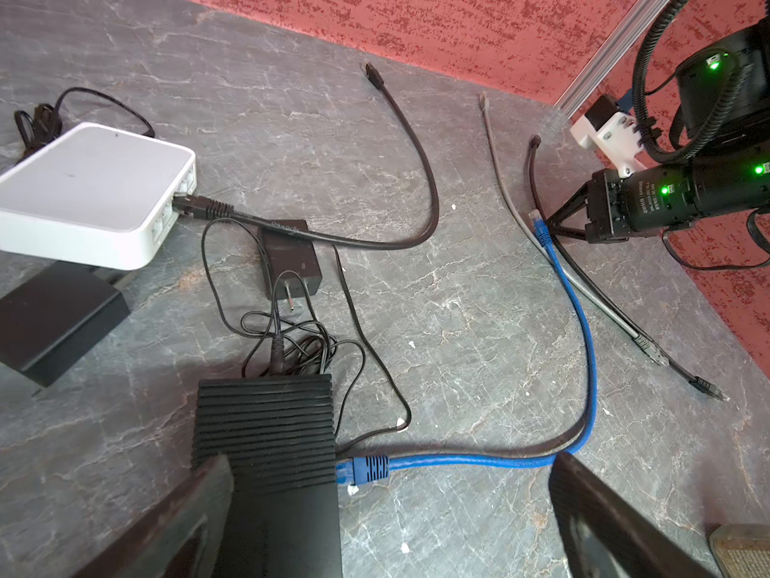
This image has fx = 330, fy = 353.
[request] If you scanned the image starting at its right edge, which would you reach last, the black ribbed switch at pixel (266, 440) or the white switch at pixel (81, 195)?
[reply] the white switch
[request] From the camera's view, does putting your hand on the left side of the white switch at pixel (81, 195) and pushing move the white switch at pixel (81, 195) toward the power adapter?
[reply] yes
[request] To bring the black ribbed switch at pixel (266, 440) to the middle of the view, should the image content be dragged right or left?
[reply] right
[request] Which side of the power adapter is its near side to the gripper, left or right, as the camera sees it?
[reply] right
